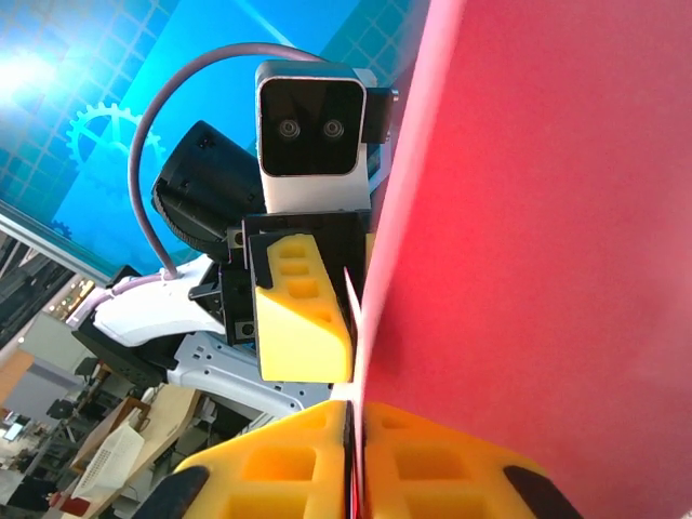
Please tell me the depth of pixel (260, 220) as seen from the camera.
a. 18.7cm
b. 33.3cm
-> a
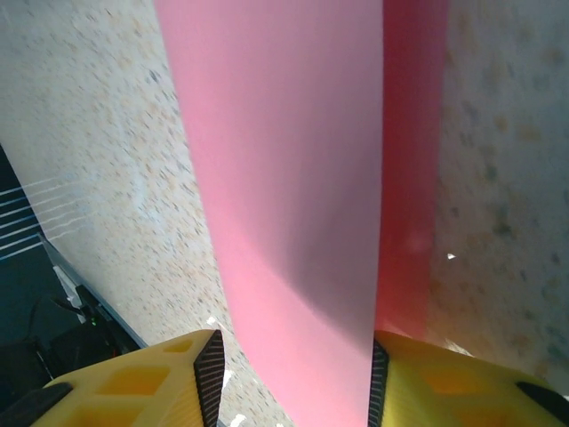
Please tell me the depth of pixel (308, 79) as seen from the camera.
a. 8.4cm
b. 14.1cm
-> a
